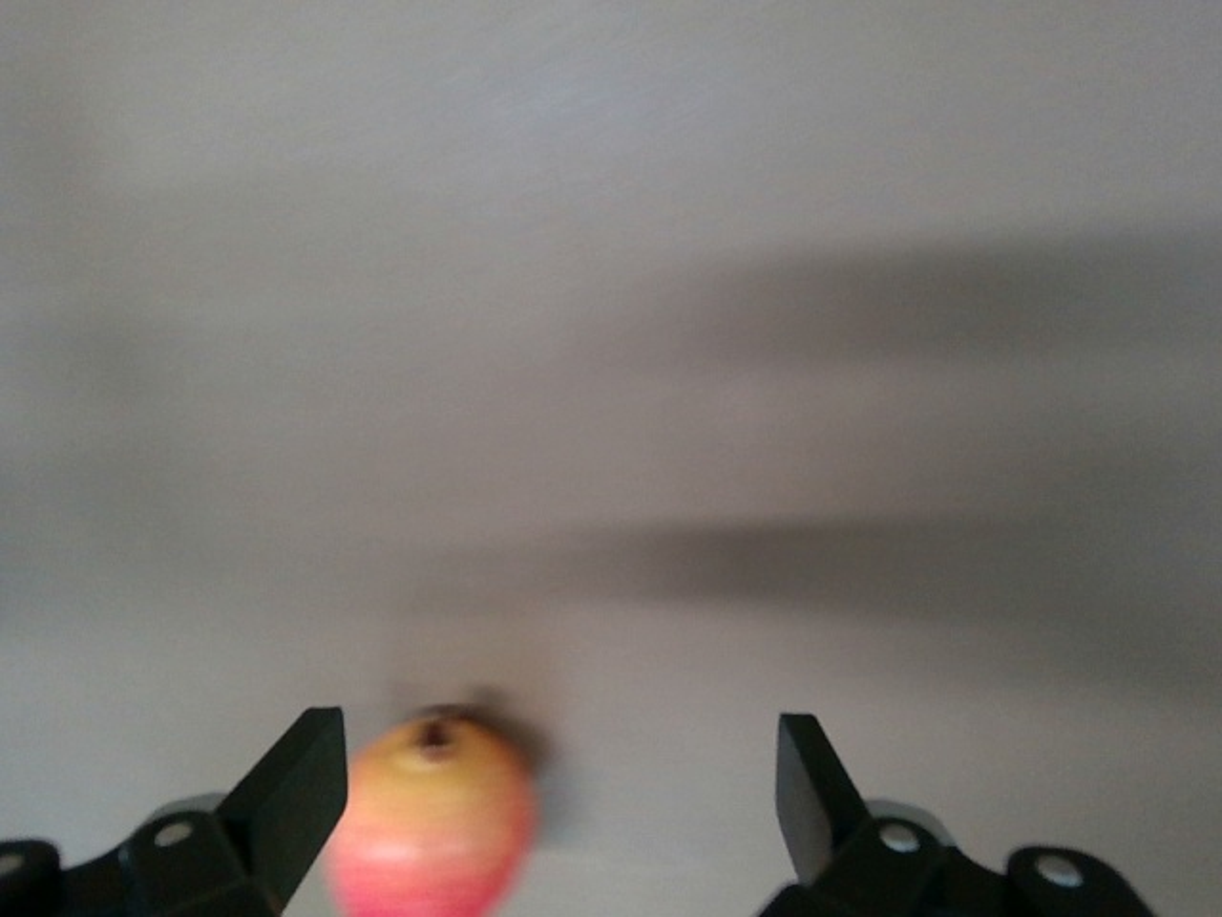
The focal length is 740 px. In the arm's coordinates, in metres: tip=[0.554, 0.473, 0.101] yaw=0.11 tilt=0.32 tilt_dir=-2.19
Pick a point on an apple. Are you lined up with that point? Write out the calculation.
Apple: at (434, 831)
Going straight down, the gripper lands at: (646, 530)
Error right in the image ≈ -0.069 m
Error up in the image ≈ -0.104 m
Image right, in the arm's axes = (cos(yaw), sin(yaw)) = (cos(0.11), sin(0.11)) = (0.994, 0.110)
Image up, in the arm's axes = (-sin(yaw), cos(yaw)) = (-0.110, 0.994)
Move = error right · image right + error up · image up = -0.069 · (0.994, 0.110) + (-0.104) · (-0.110, 0.994) = (-0.057, -0.111) m
Target = tip + move = (0.554, 0.473) + (-0.057, -0.111) = (0.497, 0.362) m
Length of the move = √((-0.057)² + (-0.111)²) = 0.125 m
Lined up (within 0.02 m)? 0.125 ≥ 0.02, so no
